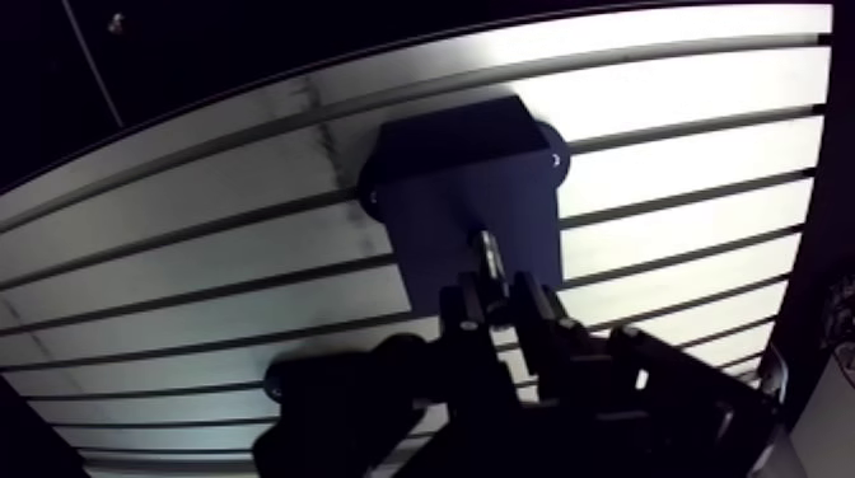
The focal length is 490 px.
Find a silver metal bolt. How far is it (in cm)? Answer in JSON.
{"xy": [487, 252], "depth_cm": 19.1}
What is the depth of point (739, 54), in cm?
22.0
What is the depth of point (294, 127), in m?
0.26
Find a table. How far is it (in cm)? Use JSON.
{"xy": [687, 90], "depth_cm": 23.6}
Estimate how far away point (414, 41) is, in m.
0.23
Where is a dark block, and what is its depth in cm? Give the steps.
Position in the image: (439, 191)
Endpoints: (381, 222), (559, 187)
Size in the image = sqrt((559 - 381)^2 + (222 - 187)^2) = 181 px
Physical size: about 7.6 cm
Depth = focal length * physical size / size in the image = 490 * 7.6 / 181 = 20.6 cm
